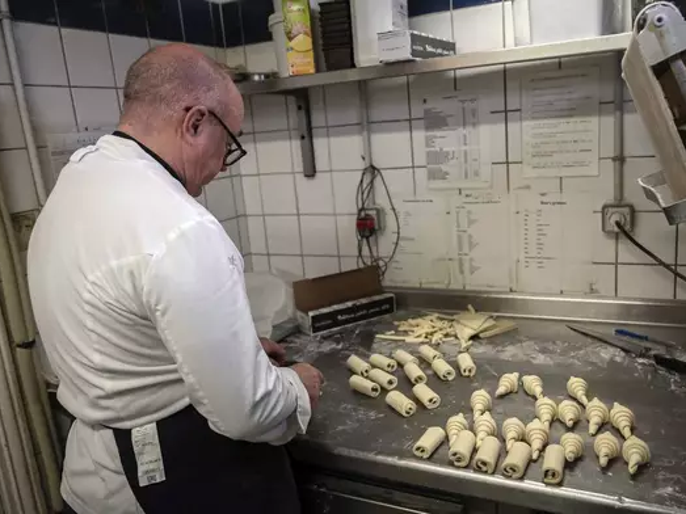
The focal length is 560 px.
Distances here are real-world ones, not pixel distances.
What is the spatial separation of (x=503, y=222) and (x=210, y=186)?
0.98m

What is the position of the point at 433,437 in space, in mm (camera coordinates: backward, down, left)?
(-1033, 335, -168)

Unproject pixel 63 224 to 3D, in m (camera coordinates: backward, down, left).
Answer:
(-0.93, -0.05, 0.45)

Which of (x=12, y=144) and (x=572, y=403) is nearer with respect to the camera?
(x=572, y=403)

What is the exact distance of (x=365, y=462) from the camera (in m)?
1.05

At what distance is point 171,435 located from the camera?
972mm

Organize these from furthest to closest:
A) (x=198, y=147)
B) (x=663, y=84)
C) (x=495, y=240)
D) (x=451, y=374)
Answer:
1. (x=495, y=240)
2. (x=451, y=374)
3. (x=198, y=147)
4. (x=663, y=84)

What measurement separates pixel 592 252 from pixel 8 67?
61.2 inches

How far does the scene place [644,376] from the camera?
1.22m

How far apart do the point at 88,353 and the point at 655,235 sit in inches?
53.6

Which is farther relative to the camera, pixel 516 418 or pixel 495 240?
pixel 495 240

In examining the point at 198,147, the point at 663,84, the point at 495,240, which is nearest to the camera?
the point at 663,84

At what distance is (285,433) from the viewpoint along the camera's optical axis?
3.24ft

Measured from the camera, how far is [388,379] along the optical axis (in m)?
1.28

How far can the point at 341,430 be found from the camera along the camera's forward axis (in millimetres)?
1135

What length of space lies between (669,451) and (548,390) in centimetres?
28

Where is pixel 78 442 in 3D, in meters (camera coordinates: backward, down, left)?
(-1.06, 0.34, 0.49)

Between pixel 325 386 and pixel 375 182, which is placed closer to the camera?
pixel 325 386

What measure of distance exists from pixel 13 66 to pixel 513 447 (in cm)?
137

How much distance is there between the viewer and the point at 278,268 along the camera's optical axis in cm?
207

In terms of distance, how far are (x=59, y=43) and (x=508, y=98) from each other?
1195mm

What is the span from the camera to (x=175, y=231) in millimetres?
825

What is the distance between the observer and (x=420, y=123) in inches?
66.5
